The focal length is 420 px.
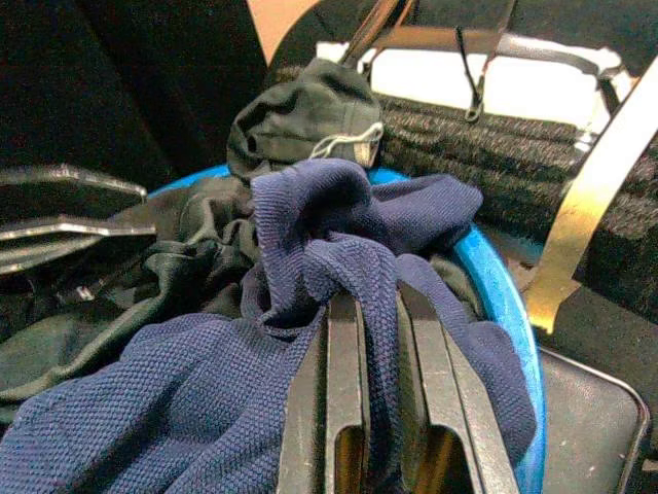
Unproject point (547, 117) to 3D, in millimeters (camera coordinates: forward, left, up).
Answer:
(211, -112, 63)

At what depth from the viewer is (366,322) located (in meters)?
0.08

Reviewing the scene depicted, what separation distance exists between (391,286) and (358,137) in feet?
0.55

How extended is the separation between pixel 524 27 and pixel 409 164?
10.7cm

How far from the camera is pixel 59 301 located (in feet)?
0.52

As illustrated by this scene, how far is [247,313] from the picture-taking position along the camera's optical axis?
0.391 ft

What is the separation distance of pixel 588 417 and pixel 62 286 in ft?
1.49

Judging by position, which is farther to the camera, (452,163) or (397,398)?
(452,163)

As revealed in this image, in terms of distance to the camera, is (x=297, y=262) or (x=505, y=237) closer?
(x=297, y=262)

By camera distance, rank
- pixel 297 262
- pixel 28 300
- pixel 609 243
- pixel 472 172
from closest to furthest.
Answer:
pixel 297 262
pixel 28 300
pixel 609 243
pixel 472 172

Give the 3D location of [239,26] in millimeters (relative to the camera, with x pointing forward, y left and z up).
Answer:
(387, 83, 201)

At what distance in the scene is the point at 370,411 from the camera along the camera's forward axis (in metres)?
0.08

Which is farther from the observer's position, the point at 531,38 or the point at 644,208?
the point at 531,38

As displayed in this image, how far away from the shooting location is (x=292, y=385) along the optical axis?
6.9cm

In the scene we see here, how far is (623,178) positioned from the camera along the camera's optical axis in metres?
0.18

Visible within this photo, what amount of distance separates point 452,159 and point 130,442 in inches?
7.74

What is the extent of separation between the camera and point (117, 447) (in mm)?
88

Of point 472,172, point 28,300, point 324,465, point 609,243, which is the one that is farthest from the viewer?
point 472,172

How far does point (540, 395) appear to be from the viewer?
147 millimetres

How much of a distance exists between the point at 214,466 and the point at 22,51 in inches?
14.71

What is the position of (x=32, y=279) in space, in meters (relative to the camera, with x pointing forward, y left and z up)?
(0.136, 0.097, -0.012)

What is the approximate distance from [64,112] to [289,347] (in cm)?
36.0

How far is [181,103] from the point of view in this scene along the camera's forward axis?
40.0 centimetres
